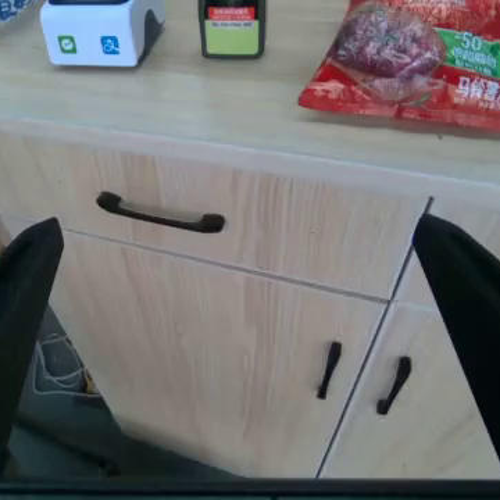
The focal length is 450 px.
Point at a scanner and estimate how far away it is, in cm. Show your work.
Location: (102, 28)
Edge pixels: (43, 34), (160, 34)
Span in pixels = 160 - 43 = 117 px
Real span: about 11.8 cm
Depth = focal length * real span / span in pixels = 450 * 11.8 / 117 = 45.4 cm
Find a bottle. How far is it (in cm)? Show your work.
Location: (232, 25)
Edge pixels: (200, 29), (263, 29)
Span in pixels = 263 - 200 = 63 px
Real span: about 5.9 cm
Depth = focal length * real span / span in pixels = 450 * 5.9 / 63 = 42.1 cm
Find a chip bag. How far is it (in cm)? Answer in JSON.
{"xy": [418, 59], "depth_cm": 32.8}
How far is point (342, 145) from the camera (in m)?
0.34
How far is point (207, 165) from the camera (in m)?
0.35
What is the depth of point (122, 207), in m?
0.42
